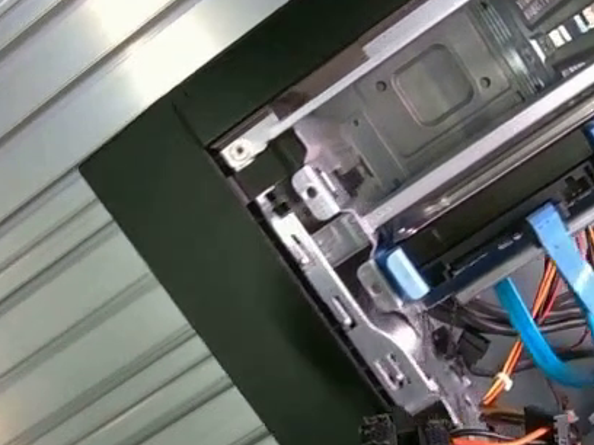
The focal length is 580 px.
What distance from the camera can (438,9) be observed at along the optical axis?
0.155 meters

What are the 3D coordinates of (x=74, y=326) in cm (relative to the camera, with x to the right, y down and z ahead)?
(-14.1, 6.6, 38.3)

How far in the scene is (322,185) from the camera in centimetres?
17.9

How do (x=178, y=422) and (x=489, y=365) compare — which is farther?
(x=178, y=422)

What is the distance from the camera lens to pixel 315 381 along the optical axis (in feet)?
0.569

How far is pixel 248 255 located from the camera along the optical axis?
6.72 inches

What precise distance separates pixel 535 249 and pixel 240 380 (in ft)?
0.330

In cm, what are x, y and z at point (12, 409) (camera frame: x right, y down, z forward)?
(-18.7, 12.4, 40.1)

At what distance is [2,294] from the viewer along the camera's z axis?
388 mm

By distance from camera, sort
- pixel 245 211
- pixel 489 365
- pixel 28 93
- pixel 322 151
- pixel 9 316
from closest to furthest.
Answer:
pixel 245 211
pixel 322 151
pixel 489 365
pixel 28 93
pixel 9 316

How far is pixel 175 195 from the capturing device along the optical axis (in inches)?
6.76

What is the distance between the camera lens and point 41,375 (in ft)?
1.289

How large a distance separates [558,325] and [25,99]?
32.9cm

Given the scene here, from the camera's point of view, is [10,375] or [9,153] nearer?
[9,153]

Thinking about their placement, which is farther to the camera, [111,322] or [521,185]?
[111,322]

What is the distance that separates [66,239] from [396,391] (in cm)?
26.8

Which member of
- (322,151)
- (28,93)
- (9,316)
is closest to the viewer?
(322,151)

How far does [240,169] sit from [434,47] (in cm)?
18.8

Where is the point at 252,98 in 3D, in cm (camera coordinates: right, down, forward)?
(-1.2, -3.5, 16.2)

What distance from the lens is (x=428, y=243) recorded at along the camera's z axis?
18.0 cm

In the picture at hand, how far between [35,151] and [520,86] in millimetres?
290

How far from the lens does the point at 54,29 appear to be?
13.90 inches

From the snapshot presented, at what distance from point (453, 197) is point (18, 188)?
29.5cm
